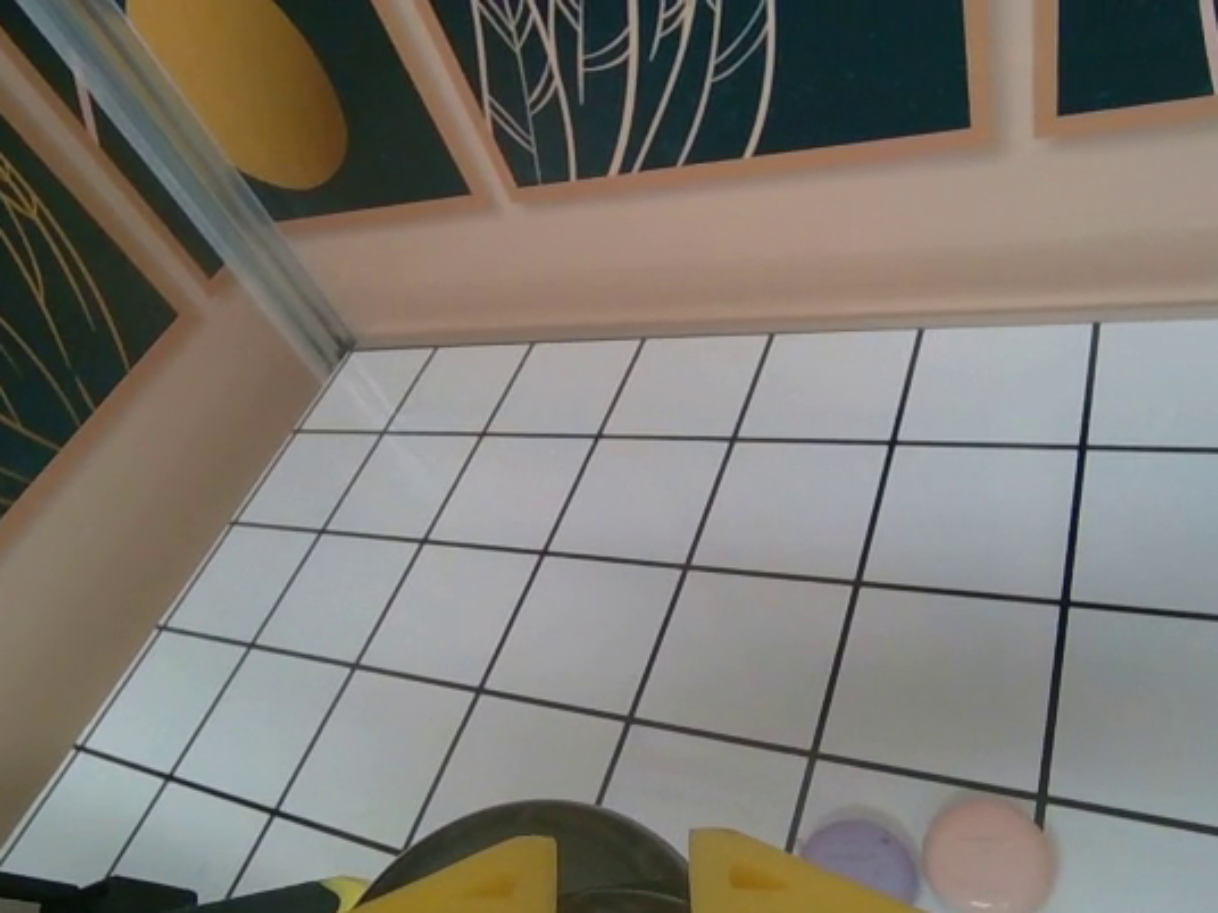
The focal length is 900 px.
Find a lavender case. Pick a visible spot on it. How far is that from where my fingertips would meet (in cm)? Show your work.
Where the fingertips would meet: at (623, 885), depth ≈ 9.3 cm
Lavender case: at (860, 859), depth ≈ 37.3 cm
Forward = object depth - fingertip depth = 37.3 - 9.3 = 28.0 cm
Right of the fingertips ≈ 10.5 cm
Down from the fingertips ≈ 9.3 cm
Distance = √(forward² + right² + down²) = √(28.0² + 10.5² + 9.3²) = 31.3 cm
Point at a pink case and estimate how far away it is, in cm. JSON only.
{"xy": [987, 859], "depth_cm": 35.5}
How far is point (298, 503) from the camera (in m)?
0.706
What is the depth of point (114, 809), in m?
0.576
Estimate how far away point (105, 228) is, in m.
0.687
